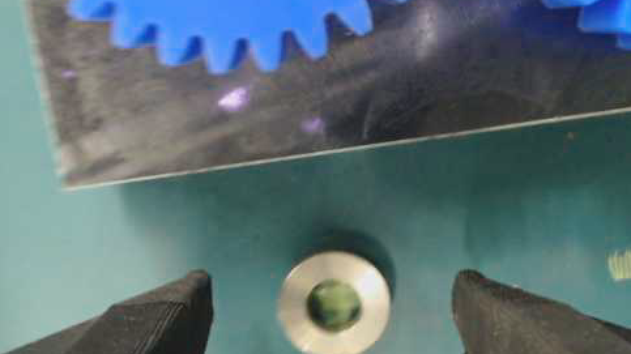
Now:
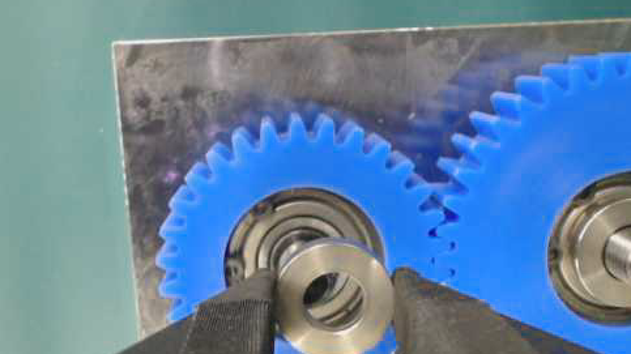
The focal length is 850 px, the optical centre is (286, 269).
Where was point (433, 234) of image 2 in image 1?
out of view
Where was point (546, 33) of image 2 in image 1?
out of view
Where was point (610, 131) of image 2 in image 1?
out of view
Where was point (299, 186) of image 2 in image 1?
out of view
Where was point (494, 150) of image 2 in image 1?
out of view
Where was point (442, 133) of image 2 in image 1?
out of view
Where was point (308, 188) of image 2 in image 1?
out of view
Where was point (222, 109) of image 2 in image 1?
out of view
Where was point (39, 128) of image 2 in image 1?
out of view
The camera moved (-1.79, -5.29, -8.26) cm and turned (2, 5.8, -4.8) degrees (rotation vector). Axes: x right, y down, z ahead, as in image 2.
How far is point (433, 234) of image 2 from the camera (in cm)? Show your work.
In image 1: out of view, so can't triangulate
Estimated depth ≈ 18.7 cm
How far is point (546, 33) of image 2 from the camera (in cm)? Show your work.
In image 1: out of view, so can't triangulate
Estimated depth ≈ 21.4 cm
